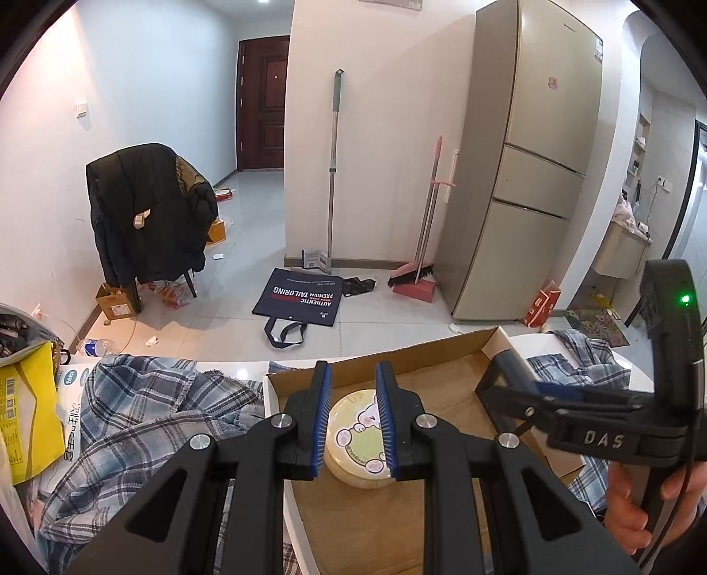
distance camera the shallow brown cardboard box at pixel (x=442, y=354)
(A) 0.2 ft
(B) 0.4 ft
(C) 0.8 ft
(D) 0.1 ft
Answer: (C) 0.8 ft
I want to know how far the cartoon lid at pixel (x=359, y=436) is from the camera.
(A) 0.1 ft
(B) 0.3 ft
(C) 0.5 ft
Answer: (C) 0.5 ft
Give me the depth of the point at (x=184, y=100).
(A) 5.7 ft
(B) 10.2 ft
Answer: (A) 5.7 ft
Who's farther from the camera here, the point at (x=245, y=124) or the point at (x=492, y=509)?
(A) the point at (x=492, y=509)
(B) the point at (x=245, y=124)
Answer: (B) the point at (x=245, y=124)
